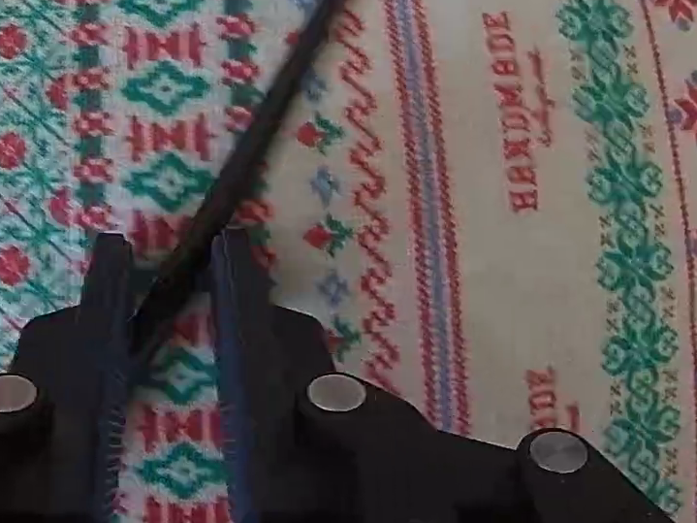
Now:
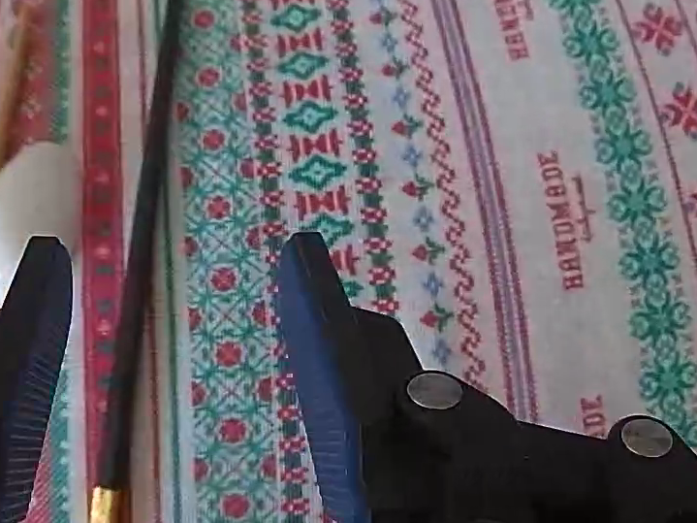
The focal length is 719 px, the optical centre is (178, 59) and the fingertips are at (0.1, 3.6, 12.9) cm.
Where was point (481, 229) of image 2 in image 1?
[398, 109]
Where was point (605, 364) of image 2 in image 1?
[561, 320]
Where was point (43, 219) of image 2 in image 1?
out of view
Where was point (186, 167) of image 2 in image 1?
out of view
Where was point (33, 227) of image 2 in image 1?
out of view
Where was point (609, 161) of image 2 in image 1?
[577, 38]
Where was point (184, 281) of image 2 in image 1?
out of view
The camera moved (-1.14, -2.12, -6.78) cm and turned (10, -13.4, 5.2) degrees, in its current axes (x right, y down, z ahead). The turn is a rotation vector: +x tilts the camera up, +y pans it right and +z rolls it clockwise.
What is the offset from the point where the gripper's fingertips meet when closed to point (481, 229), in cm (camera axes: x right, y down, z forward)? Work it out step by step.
Same point in image 1: (398, 109)
Lens distortion: too large to triangulate
Estimated depth ≈ 18.3 cm
Right of the camera ≈ 8.4 cm
Down from the camera ≈ 4.7 cm
Offset = (right, down, depth) - fingertips = (8.4, 4.7, 18.3) - (0.1, 3.6, 12.9) = (8.3, 1.1, 5.4) cm
Between the fingers? no
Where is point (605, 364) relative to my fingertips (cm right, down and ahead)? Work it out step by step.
Same point in image 1: (561, 320)
Lens distortion: too large to triangulate
Estimated depth ≈ 15.4 cm
Right of the camera ≈ 11.4 cm
Down from the camera ≈ 8.1 cm
Offset = (right, down, depth) - fingertips = (11.4, 8.1, 15.4) - (0.1, 3.6, 12.9) = (11.3, 4.5, 2.5) cm
Between the fingers? no
